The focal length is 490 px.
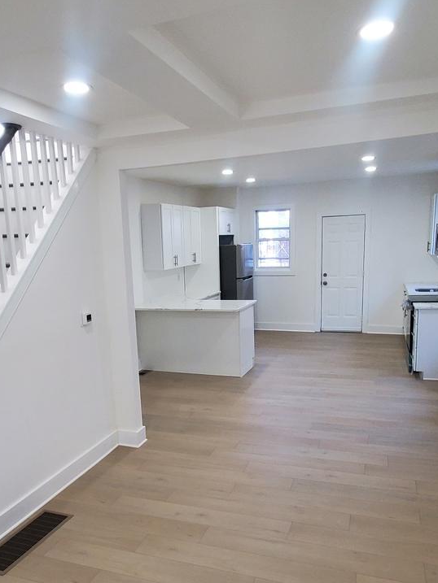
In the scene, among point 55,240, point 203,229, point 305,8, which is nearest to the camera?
point 305,8

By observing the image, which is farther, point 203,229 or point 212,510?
point 203,229

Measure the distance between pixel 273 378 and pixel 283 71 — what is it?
390cm

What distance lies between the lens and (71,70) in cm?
251

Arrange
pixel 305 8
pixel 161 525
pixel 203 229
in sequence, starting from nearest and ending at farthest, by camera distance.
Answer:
1. pixel 305 8
2. pixel 161 525
3. pixel 203 229

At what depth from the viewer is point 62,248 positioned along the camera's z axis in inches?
134

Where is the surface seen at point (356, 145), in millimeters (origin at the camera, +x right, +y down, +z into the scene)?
(974, -1009, 3796)

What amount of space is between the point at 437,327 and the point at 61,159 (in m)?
4.37

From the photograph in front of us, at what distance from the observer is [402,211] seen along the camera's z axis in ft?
27.0

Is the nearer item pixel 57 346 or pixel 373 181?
pixel 57 346

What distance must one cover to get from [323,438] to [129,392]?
170 cm

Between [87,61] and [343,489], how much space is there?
291 cm

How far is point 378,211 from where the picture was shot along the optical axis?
8.36 m

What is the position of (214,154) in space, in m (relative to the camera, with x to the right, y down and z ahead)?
(-0.05, -0.96, 3.76)

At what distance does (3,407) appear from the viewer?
2.80m

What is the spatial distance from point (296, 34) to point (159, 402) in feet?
12.5

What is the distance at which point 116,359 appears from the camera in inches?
158

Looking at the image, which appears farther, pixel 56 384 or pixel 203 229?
pixel 203 229

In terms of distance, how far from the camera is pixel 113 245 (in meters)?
3.90

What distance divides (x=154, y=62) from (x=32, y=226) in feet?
5.04

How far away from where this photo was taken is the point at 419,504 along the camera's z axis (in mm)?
3056

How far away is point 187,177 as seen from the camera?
273 inches

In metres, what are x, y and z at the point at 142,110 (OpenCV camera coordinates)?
(-0.52, -1.15, 3.38)
